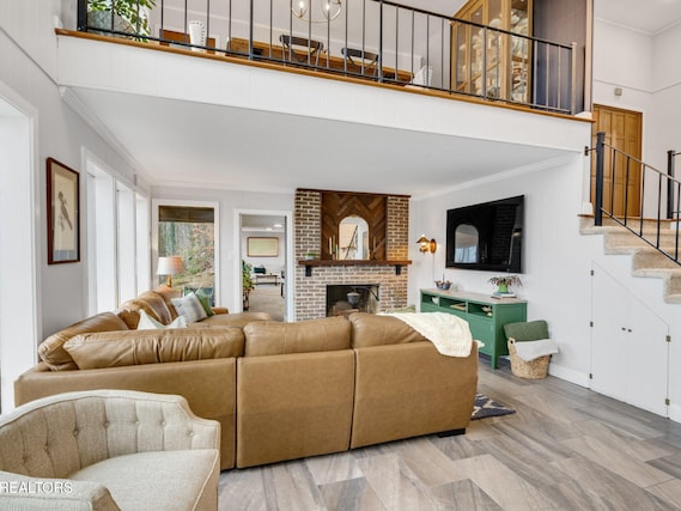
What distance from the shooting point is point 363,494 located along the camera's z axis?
6.70 feet

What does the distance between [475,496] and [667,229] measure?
4058mm

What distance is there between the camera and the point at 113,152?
12.1ft

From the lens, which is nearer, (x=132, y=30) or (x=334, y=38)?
(x=132, y=30)

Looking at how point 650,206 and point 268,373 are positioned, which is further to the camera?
point 650,206

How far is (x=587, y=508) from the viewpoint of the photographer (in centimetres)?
193

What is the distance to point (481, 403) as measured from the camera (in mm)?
3261

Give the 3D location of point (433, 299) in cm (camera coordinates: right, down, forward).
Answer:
(145, 69, 579)

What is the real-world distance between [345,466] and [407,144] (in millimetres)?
2773

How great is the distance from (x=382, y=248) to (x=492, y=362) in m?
3.28

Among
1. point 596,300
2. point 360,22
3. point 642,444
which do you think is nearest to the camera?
point 642,444

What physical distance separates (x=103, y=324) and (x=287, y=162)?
2697 mm

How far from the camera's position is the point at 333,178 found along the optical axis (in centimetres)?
556

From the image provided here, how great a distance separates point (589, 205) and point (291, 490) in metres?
3.83

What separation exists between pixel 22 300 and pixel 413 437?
2557 mm

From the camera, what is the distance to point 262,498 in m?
2.01

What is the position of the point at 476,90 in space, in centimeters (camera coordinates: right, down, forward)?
(176, -213, 480)

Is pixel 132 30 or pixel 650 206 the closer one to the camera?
pixel 132 30

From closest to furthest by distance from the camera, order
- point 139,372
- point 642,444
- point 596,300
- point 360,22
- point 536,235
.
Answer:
point 139,372 < point 642,444 < point 596,300 < point 536,235 < point 360,22

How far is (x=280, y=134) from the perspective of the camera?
11.0 feet

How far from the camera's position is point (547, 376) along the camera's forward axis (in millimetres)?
4099

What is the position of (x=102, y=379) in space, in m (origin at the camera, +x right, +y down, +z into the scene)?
(-1.20, 0.63, 1.92)

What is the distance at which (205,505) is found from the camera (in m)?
1.42
